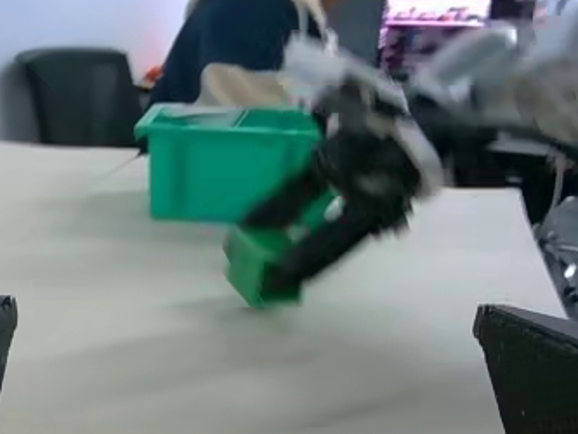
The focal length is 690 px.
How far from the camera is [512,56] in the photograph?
39.2 cm

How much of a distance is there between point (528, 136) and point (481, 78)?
40 millimetres

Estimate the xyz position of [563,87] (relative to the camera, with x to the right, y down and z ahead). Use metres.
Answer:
(0.137, -0.064, 0.371)

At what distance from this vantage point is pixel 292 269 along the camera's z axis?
35.8cm

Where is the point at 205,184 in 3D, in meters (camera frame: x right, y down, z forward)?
(-0.069, -0.026, 0.561)

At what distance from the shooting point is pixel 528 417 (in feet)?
0.295

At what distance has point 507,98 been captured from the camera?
38.6cm

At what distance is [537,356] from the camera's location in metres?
0.090

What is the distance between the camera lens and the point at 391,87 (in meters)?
0.364

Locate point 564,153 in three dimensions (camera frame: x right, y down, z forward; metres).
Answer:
(0.144, -0.032, 0.384)

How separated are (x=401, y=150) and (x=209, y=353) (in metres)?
0.144

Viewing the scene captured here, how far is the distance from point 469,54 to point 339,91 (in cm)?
9.1

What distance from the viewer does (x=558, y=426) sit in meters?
0.083

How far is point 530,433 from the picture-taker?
3.53 inches

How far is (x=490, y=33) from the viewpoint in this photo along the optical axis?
1.354 feet

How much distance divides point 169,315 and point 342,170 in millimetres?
131

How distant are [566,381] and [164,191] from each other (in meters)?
0.505
